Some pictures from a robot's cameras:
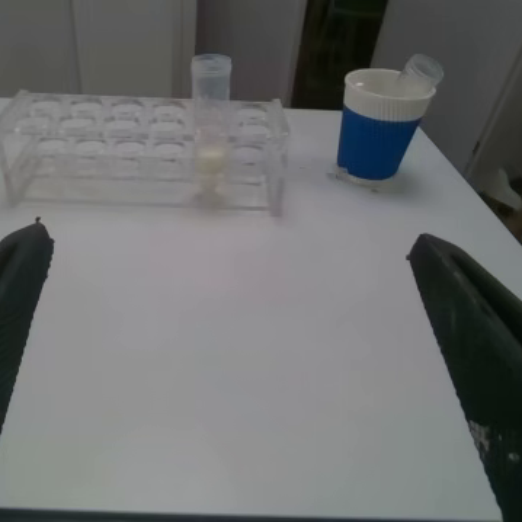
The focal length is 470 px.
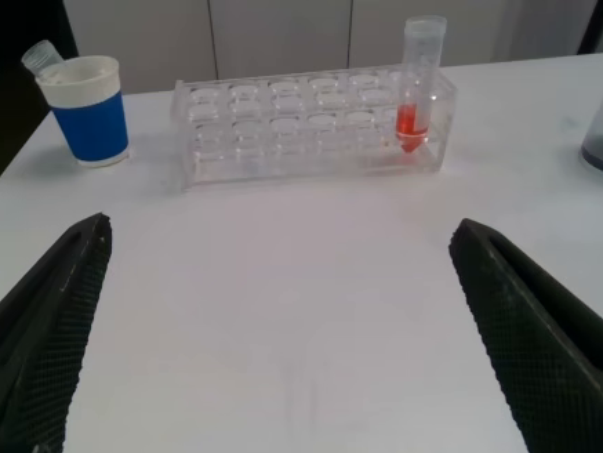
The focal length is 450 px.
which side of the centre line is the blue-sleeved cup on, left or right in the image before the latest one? right
